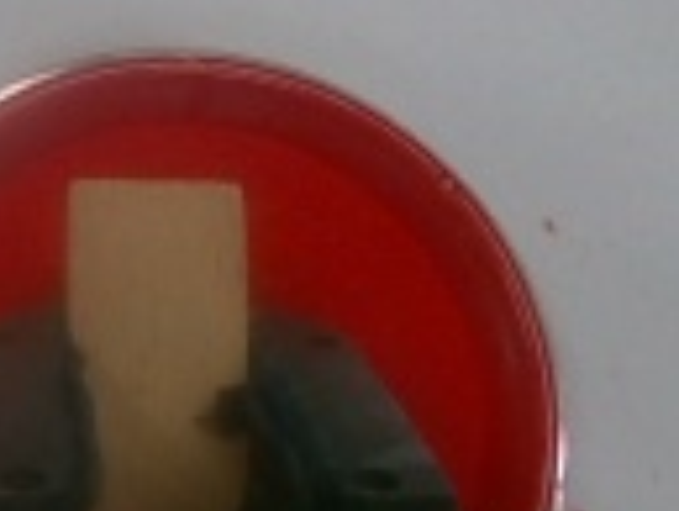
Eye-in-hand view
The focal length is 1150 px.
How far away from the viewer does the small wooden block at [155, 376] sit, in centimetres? The z-distance from the camera to the small wooden block at [155, 376] is 9.3 centimetres.
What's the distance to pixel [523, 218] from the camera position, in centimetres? Pixel [523, 218] lies at roughly 15.3 centimetres from the camera.
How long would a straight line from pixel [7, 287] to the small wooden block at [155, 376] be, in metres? The distance from pixel [7, 287] to the small wooden block at [155, 376] is 0.031 metres.
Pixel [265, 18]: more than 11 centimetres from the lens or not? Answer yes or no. Yes
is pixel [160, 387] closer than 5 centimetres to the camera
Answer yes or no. No
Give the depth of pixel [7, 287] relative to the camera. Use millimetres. Pixel [7, 287] appears at a camera distance of 116 millimetres.
